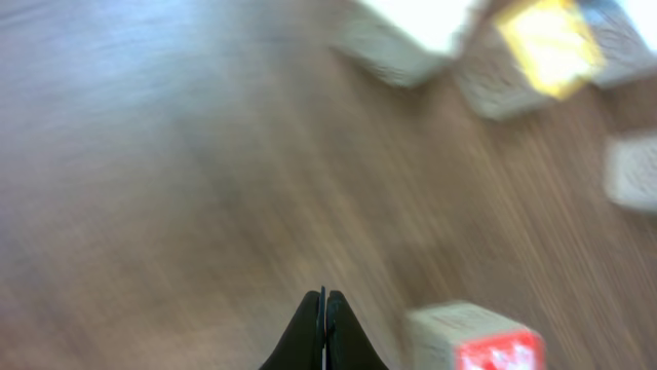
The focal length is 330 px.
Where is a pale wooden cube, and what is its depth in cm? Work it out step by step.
Location: (632, 149)
Edges: (631, 136), (631, 208)
Size in the image = 208 − 136 = 72 px
Actual size ≈ 3.4 cm
Depth = focal length × actual size ÷ size in the image = 330 × 3.4 ÷ 72 = 15.6 cm
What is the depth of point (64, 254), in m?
0.099
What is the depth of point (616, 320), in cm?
15.9
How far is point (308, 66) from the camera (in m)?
0.123
